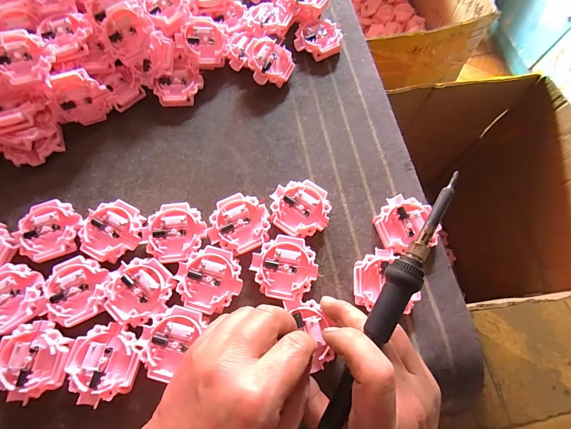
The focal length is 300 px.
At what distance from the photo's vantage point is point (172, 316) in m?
0.234

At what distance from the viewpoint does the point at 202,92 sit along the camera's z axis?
32.8 cm

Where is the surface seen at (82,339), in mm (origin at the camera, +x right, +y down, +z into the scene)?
(-157, 96, 229)

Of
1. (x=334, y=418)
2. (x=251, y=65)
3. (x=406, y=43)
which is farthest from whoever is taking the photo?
(x=406, y=43)

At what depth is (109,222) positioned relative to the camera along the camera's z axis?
0.261m

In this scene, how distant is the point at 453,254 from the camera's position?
885mm

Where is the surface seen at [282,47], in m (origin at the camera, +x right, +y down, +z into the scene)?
(-0.004, -0.187, 0.332)

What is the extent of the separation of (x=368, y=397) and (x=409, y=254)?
8.8 centimetres

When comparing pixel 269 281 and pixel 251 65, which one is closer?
pixel 269 281

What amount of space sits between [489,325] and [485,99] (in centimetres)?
61.8

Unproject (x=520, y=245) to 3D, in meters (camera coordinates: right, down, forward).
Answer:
(0.519, 0.068, 0.655)

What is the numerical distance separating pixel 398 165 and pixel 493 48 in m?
1.322

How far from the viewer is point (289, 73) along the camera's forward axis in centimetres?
33.0

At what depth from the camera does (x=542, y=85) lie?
561 millimetres

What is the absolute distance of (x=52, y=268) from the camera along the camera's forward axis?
0.250 meters

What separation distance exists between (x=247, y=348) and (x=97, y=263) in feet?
0.537

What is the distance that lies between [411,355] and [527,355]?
0.921 m

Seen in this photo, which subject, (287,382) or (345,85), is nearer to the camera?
(287,382)

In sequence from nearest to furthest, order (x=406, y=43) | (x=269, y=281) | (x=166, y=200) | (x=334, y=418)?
(x=334, y=418) → (x=269, y=281) → (x=166, y=200) → (x=406, y=43)

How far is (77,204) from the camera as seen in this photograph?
0.926 ft

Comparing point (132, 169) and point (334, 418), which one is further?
point (132, 169)

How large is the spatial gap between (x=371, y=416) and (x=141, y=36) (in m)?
0.370

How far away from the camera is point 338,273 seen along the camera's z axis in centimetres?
25.9
